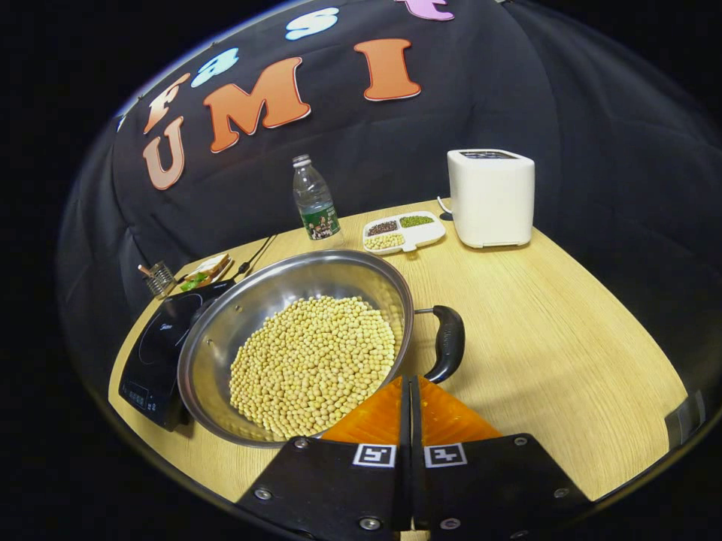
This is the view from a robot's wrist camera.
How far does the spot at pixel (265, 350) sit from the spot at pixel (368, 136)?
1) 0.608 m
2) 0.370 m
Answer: 1
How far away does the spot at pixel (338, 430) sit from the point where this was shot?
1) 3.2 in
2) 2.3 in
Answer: 1
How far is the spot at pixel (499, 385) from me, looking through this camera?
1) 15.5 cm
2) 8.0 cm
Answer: 1
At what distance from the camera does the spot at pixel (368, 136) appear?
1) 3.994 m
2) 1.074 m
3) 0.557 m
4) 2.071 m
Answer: 3
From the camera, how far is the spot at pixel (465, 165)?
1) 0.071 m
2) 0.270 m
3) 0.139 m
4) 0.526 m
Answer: 2
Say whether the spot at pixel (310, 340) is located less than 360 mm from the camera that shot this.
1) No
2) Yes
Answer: 2
